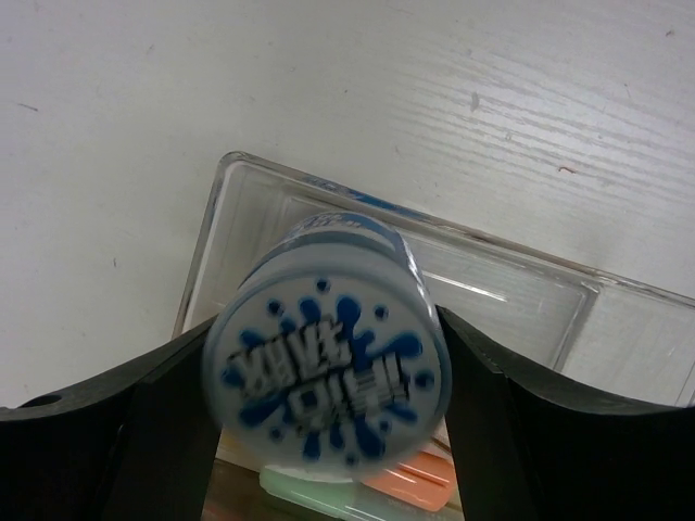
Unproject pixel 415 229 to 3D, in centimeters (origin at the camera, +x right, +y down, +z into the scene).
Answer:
(2.9, -1.5, 19.0)

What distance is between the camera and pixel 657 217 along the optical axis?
0.588ft

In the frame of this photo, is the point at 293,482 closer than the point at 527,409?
No

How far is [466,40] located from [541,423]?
0.16m

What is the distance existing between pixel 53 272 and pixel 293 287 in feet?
0.59

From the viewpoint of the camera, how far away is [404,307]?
96mm

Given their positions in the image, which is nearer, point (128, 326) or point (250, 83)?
point (250, 83)

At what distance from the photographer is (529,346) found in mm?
196

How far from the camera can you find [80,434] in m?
0.06

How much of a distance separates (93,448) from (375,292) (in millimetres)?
59

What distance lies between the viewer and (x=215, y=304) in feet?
0.68

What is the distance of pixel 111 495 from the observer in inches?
2.81

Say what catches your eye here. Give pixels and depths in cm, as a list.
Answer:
- orange marker [402, 487]: 19.7 cm
- organizer [490, 293]: 19.3 cm
- roll [325, 373]: 9.7 cm

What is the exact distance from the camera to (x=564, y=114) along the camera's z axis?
6.89 inches

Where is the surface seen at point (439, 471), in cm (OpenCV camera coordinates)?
(4.2, 9.7, 19.8)

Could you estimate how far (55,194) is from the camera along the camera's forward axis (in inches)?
8.03

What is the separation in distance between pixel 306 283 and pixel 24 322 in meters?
0.20

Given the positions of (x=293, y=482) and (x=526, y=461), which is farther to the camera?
(x=293, y=482)
